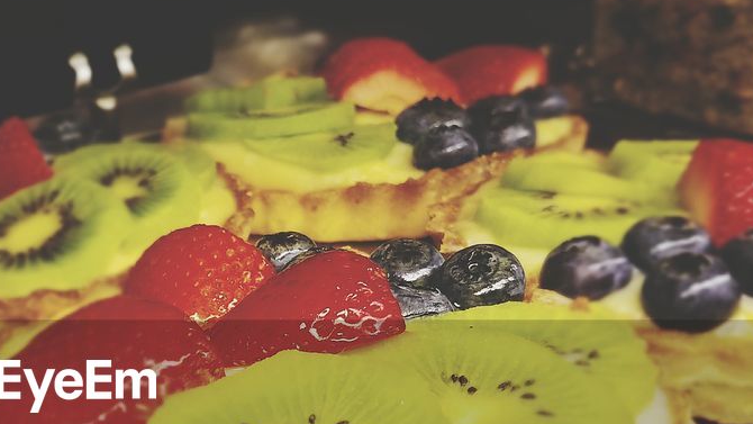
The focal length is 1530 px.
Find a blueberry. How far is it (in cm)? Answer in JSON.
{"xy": [690, 291], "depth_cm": 24.1}
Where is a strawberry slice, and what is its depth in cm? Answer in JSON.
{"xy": [70, 405], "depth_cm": 20.6}
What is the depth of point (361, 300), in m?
0.214
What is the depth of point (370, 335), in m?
0.214
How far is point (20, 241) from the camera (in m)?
0.284
